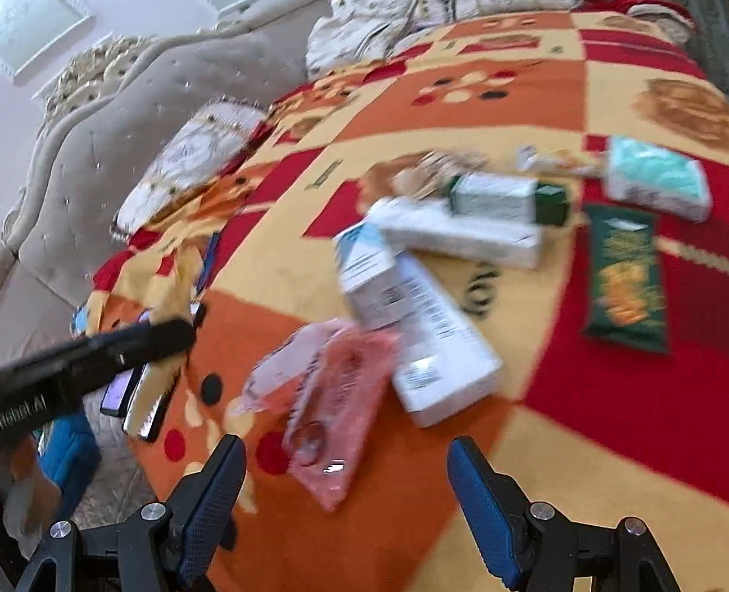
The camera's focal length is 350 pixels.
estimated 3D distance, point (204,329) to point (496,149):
12.9 in
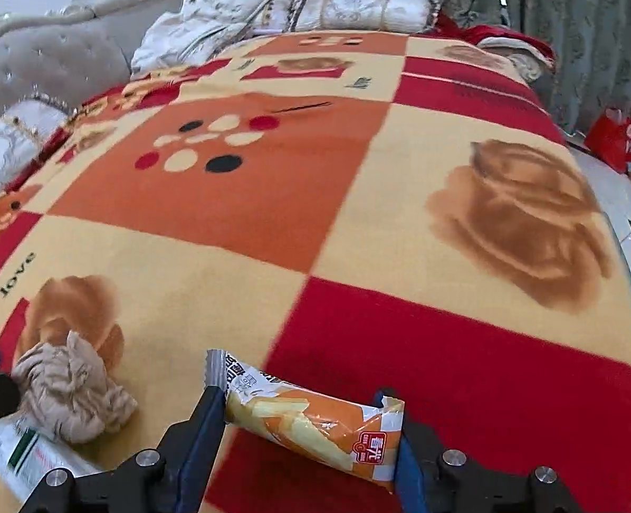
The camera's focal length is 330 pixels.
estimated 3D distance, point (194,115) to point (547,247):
15.7 in
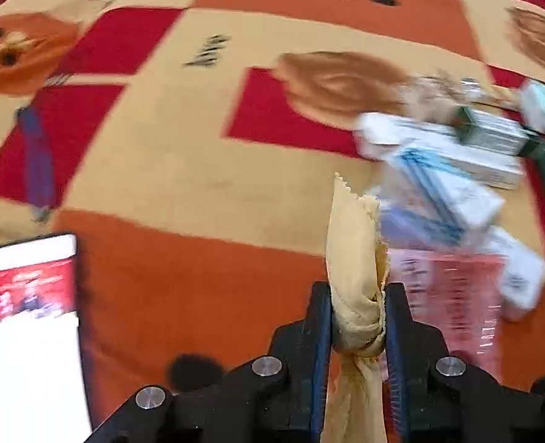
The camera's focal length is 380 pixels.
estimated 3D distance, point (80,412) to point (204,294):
4.0 in
